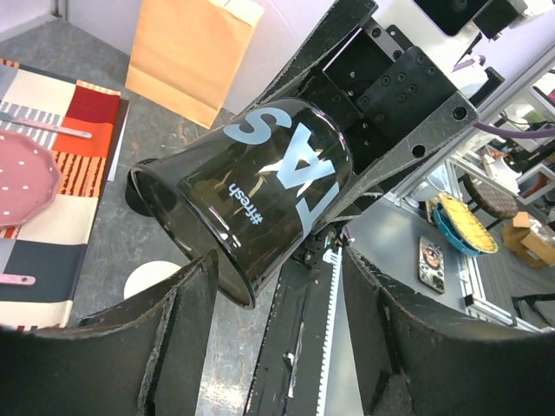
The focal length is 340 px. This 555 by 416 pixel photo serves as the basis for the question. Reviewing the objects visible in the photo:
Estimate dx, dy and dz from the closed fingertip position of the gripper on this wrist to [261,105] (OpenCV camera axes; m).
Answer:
(-0.009, -0.073, 0.029)

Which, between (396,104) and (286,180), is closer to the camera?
(286,180)

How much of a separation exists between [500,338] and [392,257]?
0.856 meters

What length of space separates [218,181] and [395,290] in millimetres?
73

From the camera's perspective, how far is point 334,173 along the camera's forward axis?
162 millimetres

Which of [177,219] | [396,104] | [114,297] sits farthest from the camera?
[114,297]

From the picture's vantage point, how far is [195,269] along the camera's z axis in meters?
0.110

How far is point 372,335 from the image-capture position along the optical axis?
9.6 centimetres

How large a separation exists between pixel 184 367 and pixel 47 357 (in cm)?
5.7

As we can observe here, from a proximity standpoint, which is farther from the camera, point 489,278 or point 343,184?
point 489,278

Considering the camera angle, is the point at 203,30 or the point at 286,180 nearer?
the point at 286,180

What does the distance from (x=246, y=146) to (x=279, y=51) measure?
0.745 m

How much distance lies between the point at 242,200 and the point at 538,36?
2.746 ft

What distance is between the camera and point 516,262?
114.12 inches

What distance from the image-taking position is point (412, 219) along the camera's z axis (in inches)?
39.27

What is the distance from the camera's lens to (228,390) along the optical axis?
50.1 cm

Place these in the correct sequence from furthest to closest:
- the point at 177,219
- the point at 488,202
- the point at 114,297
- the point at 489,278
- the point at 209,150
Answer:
the point at 489,278, the point at 488,202, the point at 114,297, the point at 177,219, the point at 209,150

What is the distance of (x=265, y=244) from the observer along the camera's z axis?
132 millimetres

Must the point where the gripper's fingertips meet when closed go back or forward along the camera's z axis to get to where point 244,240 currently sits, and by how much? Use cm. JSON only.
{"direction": "back", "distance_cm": 2.5}

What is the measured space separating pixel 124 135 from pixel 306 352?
549mm

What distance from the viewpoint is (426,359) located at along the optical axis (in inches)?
2.38

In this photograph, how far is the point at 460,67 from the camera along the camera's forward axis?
45.3 centimetres

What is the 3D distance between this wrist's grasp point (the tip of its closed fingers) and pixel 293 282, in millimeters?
533

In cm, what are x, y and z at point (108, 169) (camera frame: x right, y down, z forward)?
(-32.1, -7.4, 62.5)

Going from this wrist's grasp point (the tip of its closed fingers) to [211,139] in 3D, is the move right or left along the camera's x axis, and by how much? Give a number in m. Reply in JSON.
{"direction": "left", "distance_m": 0.029}

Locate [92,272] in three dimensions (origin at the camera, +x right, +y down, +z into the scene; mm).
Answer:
(-287, 96, 510)

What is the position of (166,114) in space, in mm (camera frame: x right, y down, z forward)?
(-266, -218, 781)
